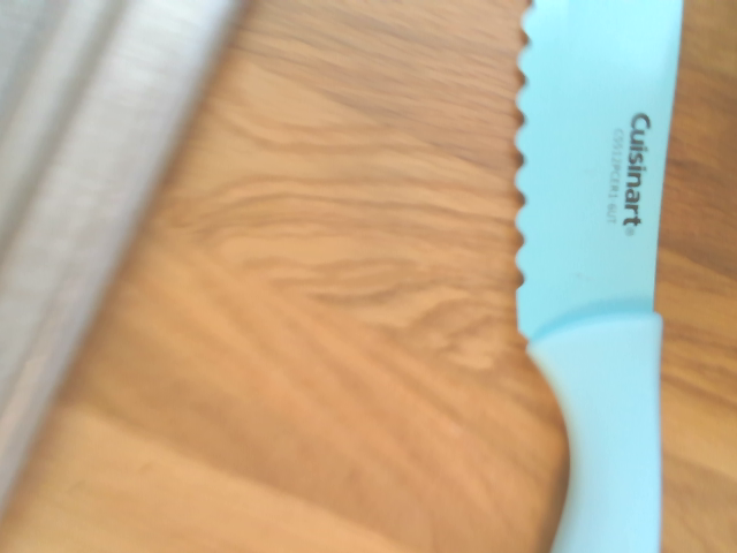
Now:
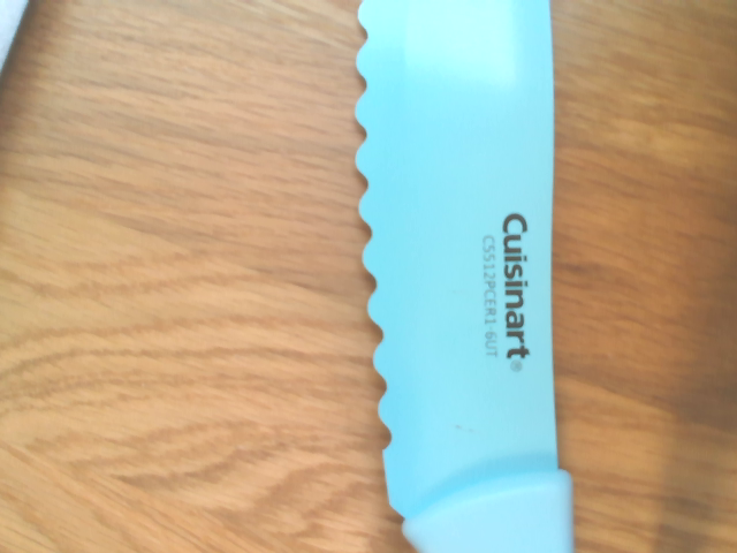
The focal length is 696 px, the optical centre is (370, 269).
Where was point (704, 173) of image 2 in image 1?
out of view
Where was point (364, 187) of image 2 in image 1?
[521, 84]
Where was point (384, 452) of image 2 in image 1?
[517, 290]
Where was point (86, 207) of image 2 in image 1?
[301, 81]
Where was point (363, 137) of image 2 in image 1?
[524, 44]
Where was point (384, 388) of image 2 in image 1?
[521, 243]
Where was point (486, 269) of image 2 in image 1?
[614, 154]
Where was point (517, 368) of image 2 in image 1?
[630, 233]
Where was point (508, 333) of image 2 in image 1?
[626, 206]
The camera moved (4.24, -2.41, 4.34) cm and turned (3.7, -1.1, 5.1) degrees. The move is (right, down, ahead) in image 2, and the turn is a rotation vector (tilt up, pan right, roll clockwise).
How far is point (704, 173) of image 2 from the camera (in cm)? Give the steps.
Same point in image 1: out of view, so can't triangulate
Estimated depth ~ 15.5 cm
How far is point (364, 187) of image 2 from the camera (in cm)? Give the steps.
Same point in image 1: (521, 84)
Lens distortion: small
With the camera's turn undone = (521, 84) rotated by (-3.7, 1.1, -5.1) degrees = (518, 118)
Disparity in x = 518 - 364 = 154 px
Pixels from centre = 518 - 370 = 148 px
Depth = (focal length * move right - pixels from centre * move ahead) / disparity = (696 * 4.24 - 148 * 4.34) / 154 = (2951.04 - 642.32) / 154 = 2308.72 / 154 = 15.0 cm
